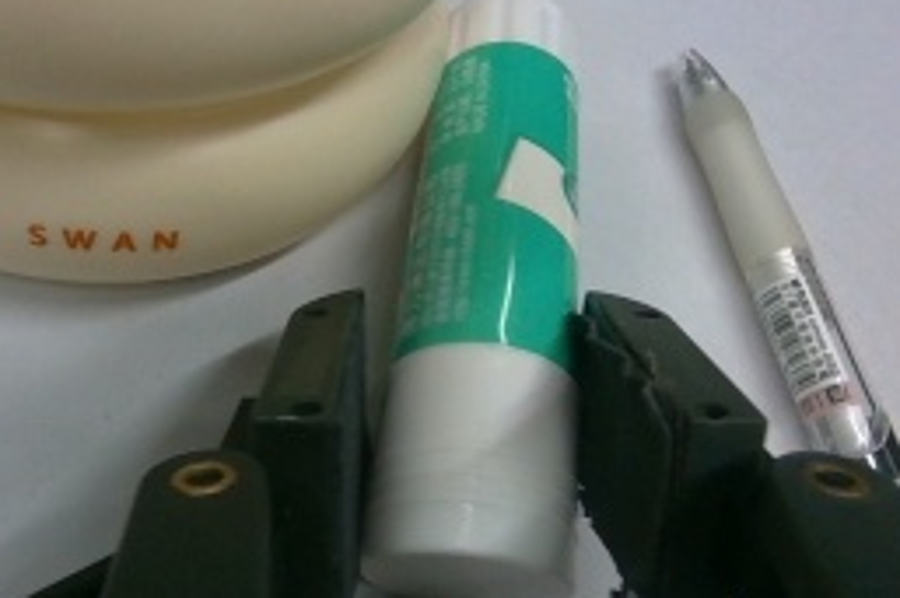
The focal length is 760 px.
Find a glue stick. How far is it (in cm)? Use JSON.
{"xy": [471, 505], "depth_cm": 7.6}
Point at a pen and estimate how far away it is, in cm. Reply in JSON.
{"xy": [842, 417], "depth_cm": 11.8}
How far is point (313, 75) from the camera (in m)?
0.089
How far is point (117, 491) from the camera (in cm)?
9.8
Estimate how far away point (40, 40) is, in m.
0.068
